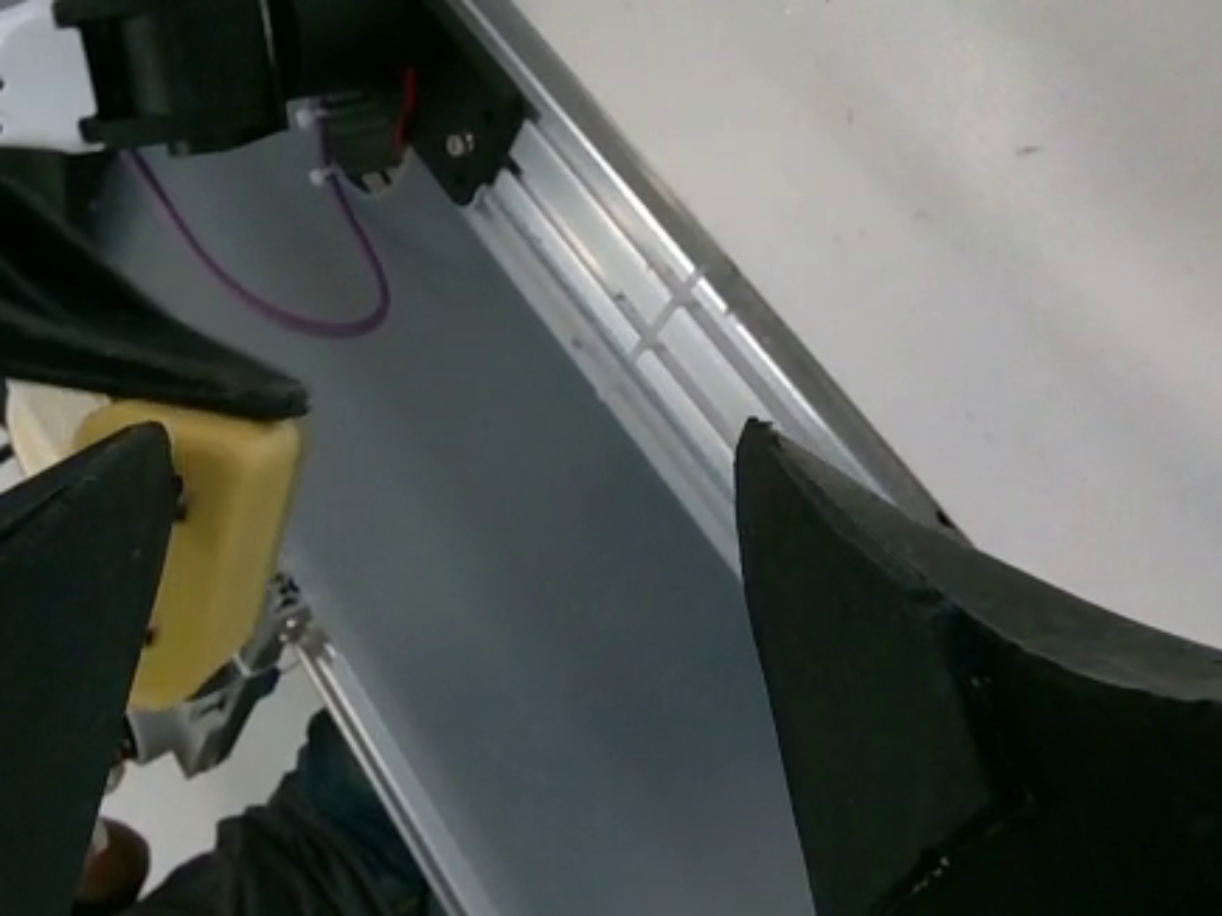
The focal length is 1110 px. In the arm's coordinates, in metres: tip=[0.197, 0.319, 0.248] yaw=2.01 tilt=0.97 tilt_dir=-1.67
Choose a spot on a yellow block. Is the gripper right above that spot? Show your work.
Yellow block: at (237, 465)
Where the gripper would land: (1188, 128)
Gap right in the image ≈ -0.020 m
Gap up in the image ≈ -0.006 m
Image right, in the arm's axes = (cos(yaw), sin(yaw)) = (cos(2.01), sin(2.01)) = (-0.425, 0.905)
Image up, in the arm's axes = (-sin(yaw), cos(yaw)) = (-0.905, -0.425)
Move = gap right × image right + gap up × image up = -0.020 × (-0.425, 0.905) + (-0.006) × (-0.905, -0.425) = (0.014, -0.016) m
Target = tip + move = (0.197, 0.319) + (0.014, -0.016) = (0.211, 0.303) m
Length of the move = √(0.014² + (-0.016)²) = 0.021 m
Lined up (within 0.02 m)? 0.021 ≥ 0.02, so no
